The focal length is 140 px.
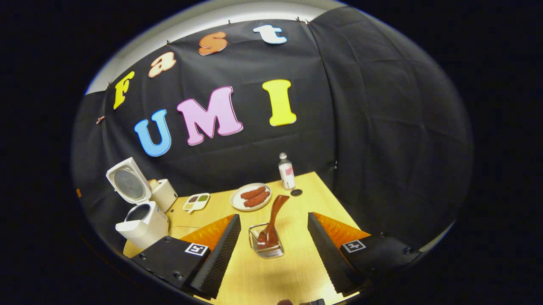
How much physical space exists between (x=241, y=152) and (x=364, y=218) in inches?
38.92

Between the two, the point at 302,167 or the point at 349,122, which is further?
the point at 302,167

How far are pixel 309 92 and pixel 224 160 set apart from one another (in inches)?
27.26

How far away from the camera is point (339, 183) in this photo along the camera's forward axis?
2.961 ft

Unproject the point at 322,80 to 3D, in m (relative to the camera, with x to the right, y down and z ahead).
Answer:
(0.321, -0.544, 0.703)

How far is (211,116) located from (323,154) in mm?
742

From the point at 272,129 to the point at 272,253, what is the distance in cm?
67.3

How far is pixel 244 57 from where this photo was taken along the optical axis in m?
0.585

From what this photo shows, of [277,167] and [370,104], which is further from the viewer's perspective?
[277,167]

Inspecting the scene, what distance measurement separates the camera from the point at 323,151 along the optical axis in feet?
2.820

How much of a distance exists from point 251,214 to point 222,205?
0.617 ft

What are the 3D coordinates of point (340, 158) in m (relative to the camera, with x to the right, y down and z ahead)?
(0.469, 0.024, 0.845)

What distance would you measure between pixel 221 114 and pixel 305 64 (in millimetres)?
626

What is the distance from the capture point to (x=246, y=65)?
608 mm

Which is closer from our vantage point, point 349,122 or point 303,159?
point 349,122

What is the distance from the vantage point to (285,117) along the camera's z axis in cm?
74.9

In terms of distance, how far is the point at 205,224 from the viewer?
0.469m

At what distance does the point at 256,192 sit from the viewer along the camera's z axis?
0.623 m

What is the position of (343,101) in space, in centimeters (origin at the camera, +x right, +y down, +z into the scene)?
(43.6, -37.9, 68.6)

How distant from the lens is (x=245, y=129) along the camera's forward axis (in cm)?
73.7

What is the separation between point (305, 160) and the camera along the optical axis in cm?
85.9
